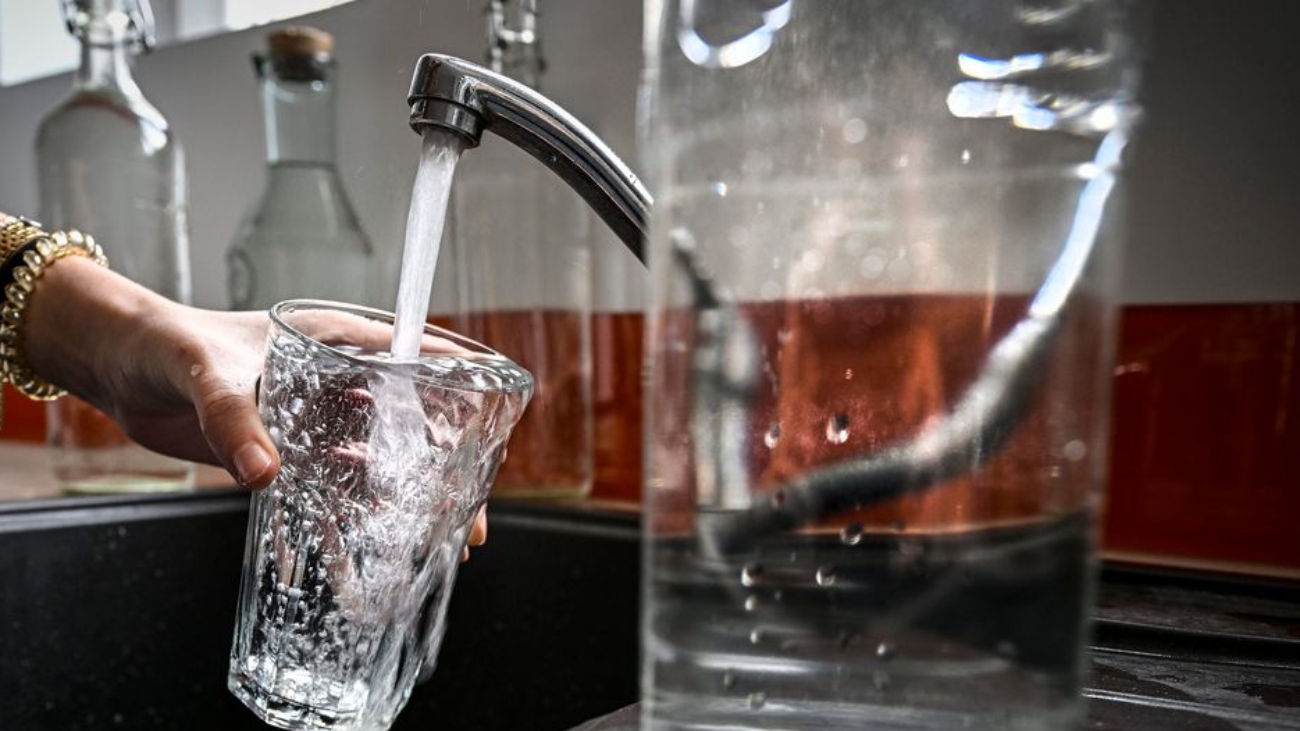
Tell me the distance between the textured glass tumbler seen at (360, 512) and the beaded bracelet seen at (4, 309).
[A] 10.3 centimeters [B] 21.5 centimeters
[B]
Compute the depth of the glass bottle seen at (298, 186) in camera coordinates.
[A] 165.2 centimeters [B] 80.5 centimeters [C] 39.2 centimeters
[B]
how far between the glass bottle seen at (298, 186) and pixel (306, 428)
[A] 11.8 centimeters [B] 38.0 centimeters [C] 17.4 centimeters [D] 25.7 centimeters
[B]
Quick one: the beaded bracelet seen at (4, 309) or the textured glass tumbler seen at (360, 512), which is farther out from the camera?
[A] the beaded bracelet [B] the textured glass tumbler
[A]
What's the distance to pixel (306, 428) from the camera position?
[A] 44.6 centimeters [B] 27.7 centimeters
[A]
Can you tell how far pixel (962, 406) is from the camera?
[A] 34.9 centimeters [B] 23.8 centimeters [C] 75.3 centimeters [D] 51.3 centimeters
[A]
